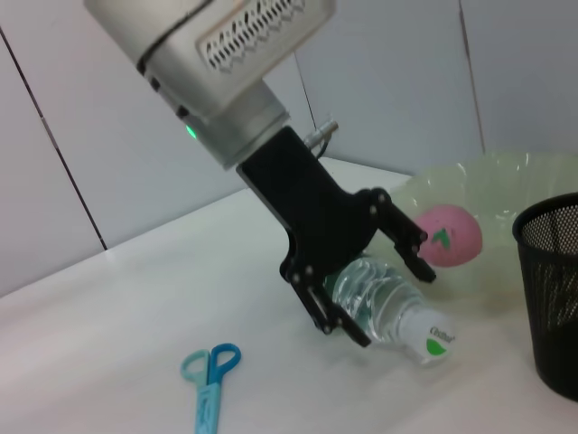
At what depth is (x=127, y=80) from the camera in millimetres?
809

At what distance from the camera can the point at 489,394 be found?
0.36 metres

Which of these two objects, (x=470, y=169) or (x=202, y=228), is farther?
(x=202, y=228)

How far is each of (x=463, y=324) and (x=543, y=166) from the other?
195 millimetres

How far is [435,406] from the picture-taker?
0.37 metres

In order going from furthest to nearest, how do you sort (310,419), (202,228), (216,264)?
1. (202,228)
2. (216,264)
3. (310,419)

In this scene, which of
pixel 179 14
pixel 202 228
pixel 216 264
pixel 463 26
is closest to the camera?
pixel 179 14

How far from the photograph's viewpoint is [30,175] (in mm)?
779

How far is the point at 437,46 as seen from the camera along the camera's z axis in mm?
611

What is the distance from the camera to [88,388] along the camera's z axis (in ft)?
1.67

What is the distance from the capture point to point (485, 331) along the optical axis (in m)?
0.42

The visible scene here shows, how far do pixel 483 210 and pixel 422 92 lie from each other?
0.588 ft

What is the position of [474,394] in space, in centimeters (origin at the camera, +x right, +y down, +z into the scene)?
(11.9, 11.7, 36.7)

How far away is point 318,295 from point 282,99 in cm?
61.2

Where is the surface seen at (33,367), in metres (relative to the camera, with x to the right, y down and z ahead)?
(-0.271, 0.155, 0.573)

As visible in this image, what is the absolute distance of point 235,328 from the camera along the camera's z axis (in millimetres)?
530

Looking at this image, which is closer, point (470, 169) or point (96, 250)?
point (470, 169)

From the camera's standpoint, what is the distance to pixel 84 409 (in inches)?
18.88

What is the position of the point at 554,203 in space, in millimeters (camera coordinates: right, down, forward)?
(167, -9, 354)

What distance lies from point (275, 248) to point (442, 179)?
0.707ft

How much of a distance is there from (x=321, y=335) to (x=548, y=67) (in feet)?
1.03

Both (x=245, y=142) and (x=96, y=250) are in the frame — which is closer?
(x=245, y=142)

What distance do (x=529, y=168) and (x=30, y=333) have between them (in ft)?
1.91
